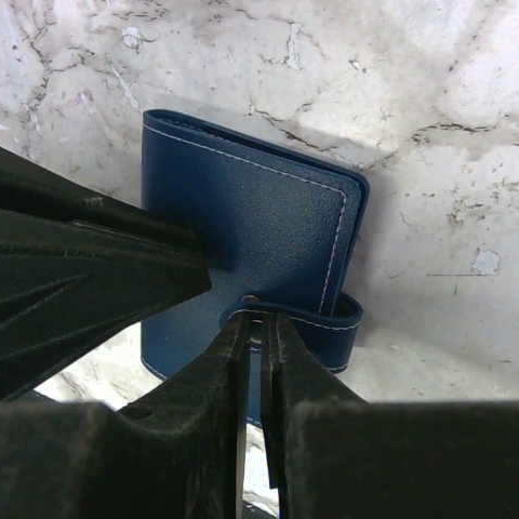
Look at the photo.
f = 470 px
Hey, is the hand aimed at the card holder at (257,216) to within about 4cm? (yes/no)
Yes
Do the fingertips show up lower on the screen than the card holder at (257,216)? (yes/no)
Yes.
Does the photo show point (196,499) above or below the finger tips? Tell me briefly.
Point (196,499) appears below the finger tips in the photo.
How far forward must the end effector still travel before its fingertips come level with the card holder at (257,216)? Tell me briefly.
Roughly 2.1cm ahead of the tips.
